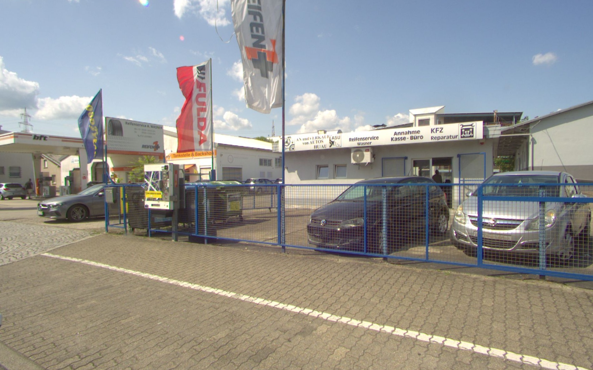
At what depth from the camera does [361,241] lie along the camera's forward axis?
5789mm

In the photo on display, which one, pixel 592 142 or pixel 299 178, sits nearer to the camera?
pixel 299 178

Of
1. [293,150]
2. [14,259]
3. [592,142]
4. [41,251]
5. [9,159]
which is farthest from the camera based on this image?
[9,159]

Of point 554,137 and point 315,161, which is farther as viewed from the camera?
point 554,137

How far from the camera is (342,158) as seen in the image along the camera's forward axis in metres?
15.8

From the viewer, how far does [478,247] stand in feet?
17.4

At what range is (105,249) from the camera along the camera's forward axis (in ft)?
22.7

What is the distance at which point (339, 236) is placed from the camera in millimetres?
5696

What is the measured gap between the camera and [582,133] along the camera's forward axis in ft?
85.7

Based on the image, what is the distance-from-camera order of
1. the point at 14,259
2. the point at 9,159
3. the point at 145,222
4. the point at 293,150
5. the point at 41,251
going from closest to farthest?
the point at 14,259, the point at 41,251, the point at 145,222, the point at 293,150, the point at 9,159

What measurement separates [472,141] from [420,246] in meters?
8.07

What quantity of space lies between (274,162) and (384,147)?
78.7 ft

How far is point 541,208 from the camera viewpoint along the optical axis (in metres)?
4.44

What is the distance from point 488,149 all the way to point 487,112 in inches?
2537

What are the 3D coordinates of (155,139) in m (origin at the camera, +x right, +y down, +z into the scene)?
(-4.62, -1.43, 10.81)

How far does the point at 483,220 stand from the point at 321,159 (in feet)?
39.1

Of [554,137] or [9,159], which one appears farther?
[9,159]

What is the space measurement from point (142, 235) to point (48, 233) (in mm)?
2696

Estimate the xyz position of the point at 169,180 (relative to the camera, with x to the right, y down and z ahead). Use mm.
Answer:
(-2912, -88, 7547)

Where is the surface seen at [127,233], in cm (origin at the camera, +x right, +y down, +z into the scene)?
(-463, 126, 902)

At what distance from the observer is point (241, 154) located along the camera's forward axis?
108ft

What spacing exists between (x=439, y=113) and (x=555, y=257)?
75.6 m

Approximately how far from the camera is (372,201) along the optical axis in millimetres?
5348
